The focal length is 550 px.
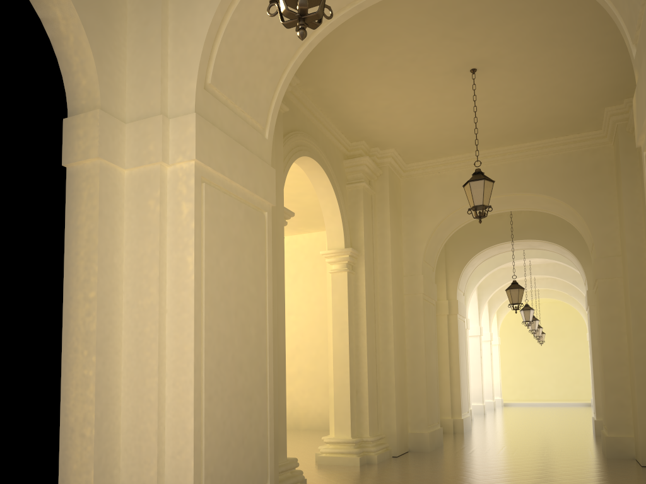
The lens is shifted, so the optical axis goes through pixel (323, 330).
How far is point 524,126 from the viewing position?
10991mm

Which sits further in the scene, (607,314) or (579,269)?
(579,269)

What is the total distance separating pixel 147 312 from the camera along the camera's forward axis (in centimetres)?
483

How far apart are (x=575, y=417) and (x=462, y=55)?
1731cm

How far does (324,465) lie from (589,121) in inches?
334

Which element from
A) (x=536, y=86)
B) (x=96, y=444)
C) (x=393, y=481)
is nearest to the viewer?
(x=96, y=444)

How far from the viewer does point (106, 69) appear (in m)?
4.93

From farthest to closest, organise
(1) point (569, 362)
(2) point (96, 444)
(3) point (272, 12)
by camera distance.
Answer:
1. (1) point (569, 362)
2. (3) point (272, 12)
3. (2) point (96, 444)

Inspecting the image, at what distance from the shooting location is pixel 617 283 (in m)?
11.1

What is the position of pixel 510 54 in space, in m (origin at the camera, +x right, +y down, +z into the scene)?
(2.90, -4.26, 8.54)

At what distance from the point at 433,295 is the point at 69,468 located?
10292 mm

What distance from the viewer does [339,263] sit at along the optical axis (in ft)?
36.8

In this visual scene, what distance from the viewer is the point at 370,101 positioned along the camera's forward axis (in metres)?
9.89

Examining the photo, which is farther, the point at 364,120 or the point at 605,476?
the point at 364,120

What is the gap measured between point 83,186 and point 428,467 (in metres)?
7.67

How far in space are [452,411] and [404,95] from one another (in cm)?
983

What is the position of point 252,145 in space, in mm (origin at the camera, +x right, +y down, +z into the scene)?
(-743, -1948, 5838)

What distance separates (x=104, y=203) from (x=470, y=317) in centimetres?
2238

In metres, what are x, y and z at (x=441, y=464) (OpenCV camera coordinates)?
(2.25, 2.55, 10.51)

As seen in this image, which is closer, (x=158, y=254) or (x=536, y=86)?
(x=158, y=254)

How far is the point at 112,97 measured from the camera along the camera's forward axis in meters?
4.98

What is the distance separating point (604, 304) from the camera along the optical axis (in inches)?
438

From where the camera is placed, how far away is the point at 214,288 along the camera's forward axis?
16.6 ft
